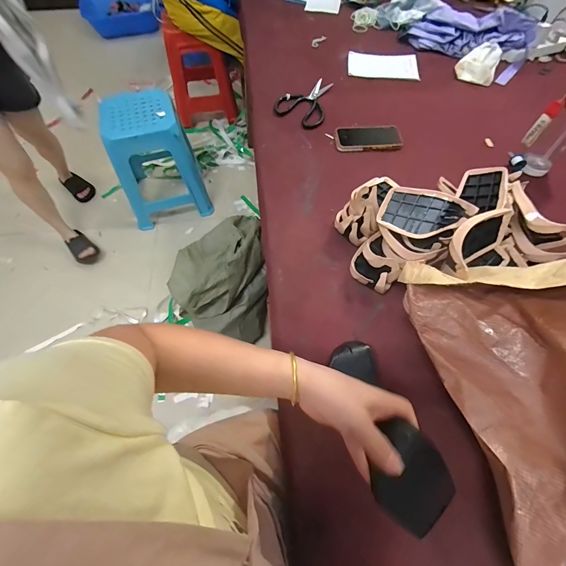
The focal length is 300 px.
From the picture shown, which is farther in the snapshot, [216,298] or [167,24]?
[167,24]

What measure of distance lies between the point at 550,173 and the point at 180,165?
50.87 inches

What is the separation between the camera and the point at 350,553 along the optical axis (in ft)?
1.28

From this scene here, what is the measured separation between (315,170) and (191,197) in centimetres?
89.5

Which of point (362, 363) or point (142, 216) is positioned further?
point (142, 216)

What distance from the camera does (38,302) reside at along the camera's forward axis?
1368mm

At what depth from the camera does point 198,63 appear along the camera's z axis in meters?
1.76

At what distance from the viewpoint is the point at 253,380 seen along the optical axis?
0.987 feet

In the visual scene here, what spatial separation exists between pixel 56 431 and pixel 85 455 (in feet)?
0.06

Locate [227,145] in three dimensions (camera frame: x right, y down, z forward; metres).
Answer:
(-0.325, -0.802, 1.746)

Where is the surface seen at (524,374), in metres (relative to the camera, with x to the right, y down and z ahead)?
(0.319, 0.121, 0.395)

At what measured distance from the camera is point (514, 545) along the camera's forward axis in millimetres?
325

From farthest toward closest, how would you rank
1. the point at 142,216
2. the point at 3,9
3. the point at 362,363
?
1. the point at 142,216
2. the point at 3,9
3. the point at 362,363

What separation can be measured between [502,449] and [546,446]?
5.0 centimetres

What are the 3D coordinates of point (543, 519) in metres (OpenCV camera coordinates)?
(0.279, 0.252, 0.319)

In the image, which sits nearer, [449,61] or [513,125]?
[513,125]

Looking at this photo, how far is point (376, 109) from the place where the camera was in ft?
2.72

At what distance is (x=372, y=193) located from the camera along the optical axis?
546 mm

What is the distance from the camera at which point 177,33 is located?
1.53m

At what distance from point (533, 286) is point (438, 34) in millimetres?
1004

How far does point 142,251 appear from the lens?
148.9 cm

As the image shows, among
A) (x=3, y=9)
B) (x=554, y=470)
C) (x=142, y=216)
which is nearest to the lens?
(x=554, y=470)

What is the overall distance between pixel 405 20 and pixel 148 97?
0.99 m
